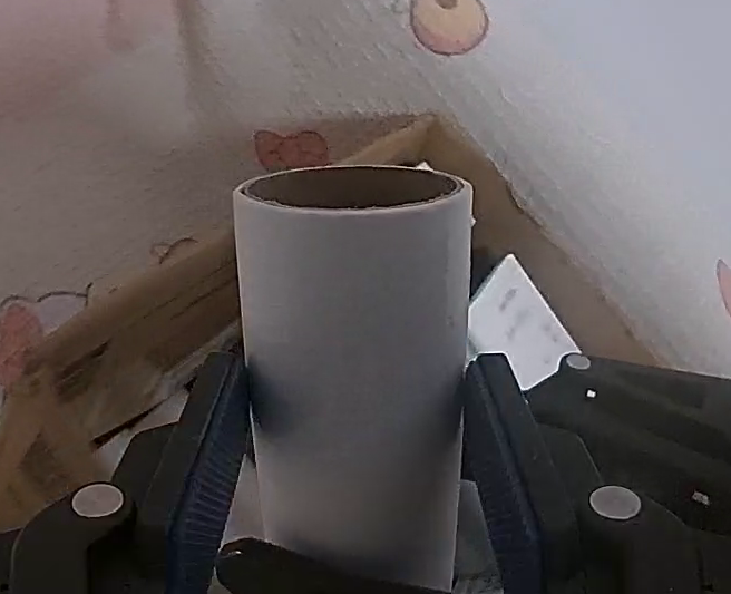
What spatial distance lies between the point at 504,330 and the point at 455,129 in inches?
4.82

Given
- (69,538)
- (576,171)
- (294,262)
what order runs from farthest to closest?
1. (576,171)
2. (294,262)
3. (69,538)

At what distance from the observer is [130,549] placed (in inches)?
3.23

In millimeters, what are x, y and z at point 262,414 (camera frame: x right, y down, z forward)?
(-19, 22, 124)

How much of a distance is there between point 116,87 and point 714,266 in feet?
1.469

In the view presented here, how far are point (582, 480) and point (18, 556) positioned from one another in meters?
0.077

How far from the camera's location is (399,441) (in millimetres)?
118

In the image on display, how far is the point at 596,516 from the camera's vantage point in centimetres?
8.5

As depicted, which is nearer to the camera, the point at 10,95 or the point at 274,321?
the point at 274,321

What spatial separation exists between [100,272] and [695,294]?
0.391 metres

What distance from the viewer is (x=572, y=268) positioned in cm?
40.0

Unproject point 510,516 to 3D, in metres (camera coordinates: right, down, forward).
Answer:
(0.020, 0.031, 0.092)

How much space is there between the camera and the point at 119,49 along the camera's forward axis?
0.472 metres

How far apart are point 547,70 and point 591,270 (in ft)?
0.421

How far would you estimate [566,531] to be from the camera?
3.36 inches

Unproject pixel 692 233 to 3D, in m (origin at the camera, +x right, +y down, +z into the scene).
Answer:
(0.214, -0.036, 0.415)

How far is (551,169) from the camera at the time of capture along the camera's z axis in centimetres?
40.3

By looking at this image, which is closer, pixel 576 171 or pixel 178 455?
pixel 178 455

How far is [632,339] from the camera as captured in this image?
399mm

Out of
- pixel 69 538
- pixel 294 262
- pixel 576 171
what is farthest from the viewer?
pixel 576 171

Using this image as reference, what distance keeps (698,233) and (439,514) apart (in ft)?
1.191

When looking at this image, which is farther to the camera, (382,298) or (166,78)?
(166,78)

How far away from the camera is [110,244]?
1.487ft
